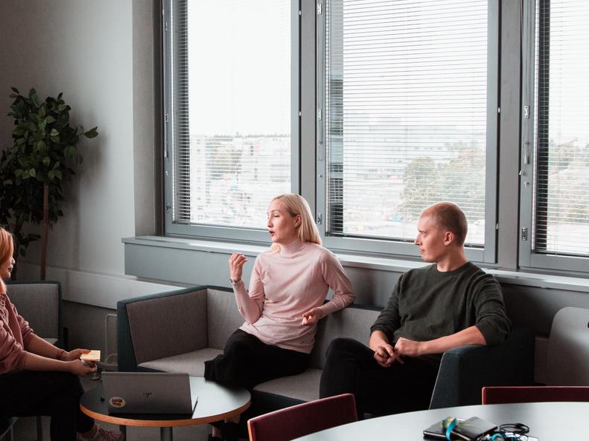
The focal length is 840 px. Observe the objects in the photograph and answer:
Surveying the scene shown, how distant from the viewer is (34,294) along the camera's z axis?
4.93 meters

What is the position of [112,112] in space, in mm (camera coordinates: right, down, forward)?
(-1227, -728, 5644)

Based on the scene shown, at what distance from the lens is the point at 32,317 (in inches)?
193

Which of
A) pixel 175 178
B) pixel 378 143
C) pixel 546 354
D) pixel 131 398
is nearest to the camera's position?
pixel 131 398

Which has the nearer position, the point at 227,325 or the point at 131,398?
the point at 131,398

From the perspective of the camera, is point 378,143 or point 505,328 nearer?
point 505,328

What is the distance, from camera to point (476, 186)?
439 centimetres

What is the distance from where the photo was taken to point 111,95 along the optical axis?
18.5ft

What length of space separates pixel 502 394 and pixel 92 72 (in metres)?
4.00

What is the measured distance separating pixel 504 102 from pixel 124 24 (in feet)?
8.72

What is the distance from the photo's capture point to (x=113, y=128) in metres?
5.65

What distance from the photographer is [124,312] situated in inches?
178

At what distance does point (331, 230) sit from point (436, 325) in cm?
130

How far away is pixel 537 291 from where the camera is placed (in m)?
3.95

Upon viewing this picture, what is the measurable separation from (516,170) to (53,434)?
254 cm

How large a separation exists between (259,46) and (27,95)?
6.30 ft

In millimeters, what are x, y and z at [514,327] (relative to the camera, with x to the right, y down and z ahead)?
(1037, 505, 3950)

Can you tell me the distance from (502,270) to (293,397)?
4.09ft

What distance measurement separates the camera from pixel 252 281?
14.9ft

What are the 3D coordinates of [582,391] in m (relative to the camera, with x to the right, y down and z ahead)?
(0.95, 0.57, 2.77)

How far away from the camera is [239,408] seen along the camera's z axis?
3431 millimetres

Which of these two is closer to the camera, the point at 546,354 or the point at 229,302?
the point at 546,354

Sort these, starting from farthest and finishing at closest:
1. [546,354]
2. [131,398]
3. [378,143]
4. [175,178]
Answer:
[175,178]
[378,143]
[546,354]
[131,398]
